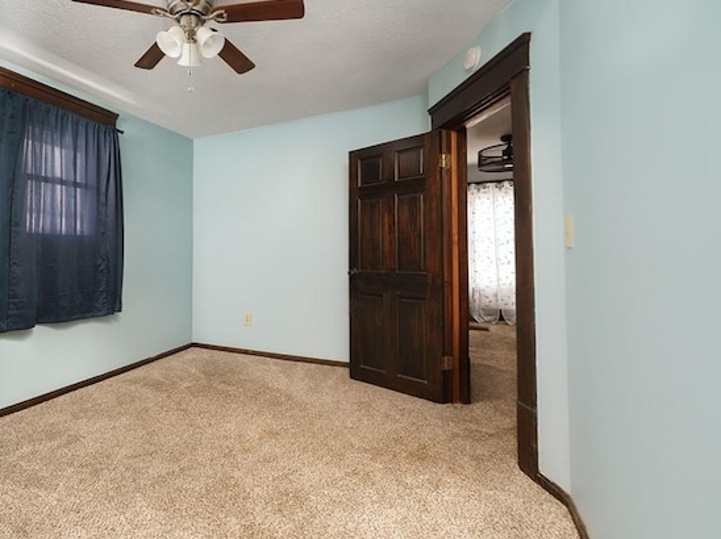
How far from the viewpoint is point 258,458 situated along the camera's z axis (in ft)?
5.60

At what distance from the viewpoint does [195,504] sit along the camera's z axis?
4.47ft

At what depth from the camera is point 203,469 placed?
1.60 m

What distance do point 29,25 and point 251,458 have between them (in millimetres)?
2679

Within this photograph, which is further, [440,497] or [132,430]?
[132,430]

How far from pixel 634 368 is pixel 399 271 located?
1.79 m

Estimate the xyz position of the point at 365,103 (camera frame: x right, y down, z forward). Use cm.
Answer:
(3, -146, 318)

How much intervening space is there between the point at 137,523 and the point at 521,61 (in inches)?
100

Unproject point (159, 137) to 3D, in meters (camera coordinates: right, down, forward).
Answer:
(-2.01, -1.32, 3.49)

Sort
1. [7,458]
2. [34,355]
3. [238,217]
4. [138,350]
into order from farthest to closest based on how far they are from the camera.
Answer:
[238,217] → [138,350] → [34,355] → [7,458]

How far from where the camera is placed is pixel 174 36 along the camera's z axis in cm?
172

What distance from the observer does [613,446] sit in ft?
3.52

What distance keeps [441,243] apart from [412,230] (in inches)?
10.2

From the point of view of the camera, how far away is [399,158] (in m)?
2.71

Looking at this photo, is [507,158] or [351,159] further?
[507,158]

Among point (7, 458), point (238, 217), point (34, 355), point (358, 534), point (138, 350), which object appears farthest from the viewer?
point (238, 217)

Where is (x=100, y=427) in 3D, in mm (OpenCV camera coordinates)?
(-1550, 945, 1996)

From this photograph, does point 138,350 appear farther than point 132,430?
Yes

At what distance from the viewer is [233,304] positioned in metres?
3.76

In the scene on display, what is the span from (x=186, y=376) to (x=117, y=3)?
2540 mm

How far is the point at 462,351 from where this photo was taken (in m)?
2.49

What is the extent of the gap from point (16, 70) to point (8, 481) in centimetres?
255

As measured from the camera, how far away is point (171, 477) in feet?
5.02
